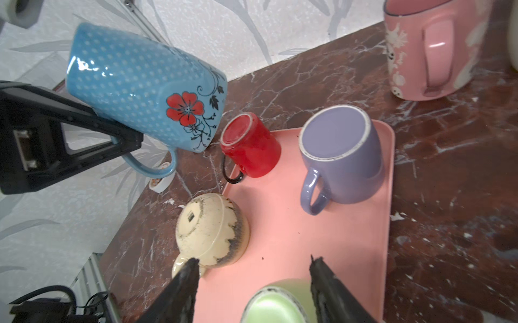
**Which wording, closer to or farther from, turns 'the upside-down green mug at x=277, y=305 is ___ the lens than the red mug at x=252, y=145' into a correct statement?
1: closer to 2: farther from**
1

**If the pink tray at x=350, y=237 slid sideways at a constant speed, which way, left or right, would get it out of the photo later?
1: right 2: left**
2

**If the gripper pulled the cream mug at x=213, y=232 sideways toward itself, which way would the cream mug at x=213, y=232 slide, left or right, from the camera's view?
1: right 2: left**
1

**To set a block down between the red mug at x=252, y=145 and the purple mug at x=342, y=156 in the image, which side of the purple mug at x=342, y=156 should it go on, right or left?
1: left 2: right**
1

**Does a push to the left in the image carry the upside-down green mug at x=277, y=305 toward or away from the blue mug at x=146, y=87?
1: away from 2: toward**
2

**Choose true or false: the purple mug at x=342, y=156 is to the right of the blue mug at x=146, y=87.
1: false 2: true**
2

